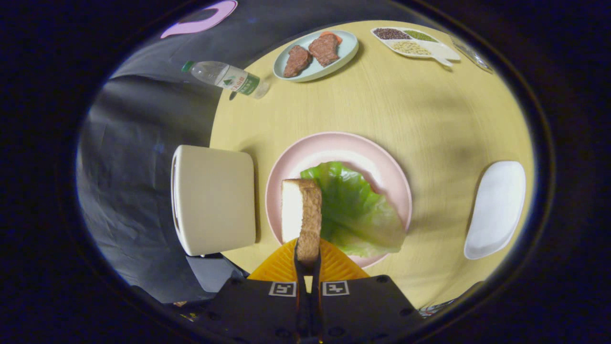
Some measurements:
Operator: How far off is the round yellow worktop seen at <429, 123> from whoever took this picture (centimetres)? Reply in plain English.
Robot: The depth of the round yellow worktop seen at <429, 123> is 14.8 centimetres.
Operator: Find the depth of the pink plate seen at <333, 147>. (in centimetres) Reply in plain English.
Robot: The estimated depth of the pink plate seen at <333, 147> from the camera is 20.8 centimetres.
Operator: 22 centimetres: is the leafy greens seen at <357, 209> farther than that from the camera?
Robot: nope
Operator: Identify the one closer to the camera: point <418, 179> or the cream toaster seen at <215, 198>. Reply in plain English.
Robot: Comparing point <418, 179> with the cream toaster seen at <215, 198>, the nearer to the camera is point <418, 179>.
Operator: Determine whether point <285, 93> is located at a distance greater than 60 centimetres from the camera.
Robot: nope
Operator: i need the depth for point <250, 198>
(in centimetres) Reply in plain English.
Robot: From where the picture was taken, point <250, 198> is about 30.2 centimetres away.
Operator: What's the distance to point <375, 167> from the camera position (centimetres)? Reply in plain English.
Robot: The camera is separated from point <375, 167> by 17.9 centimetres.
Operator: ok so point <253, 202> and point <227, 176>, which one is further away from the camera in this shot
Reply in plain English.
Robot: Depth comparison of point <253, 202> and point <227, 176>: the farther is point <253, 202>.
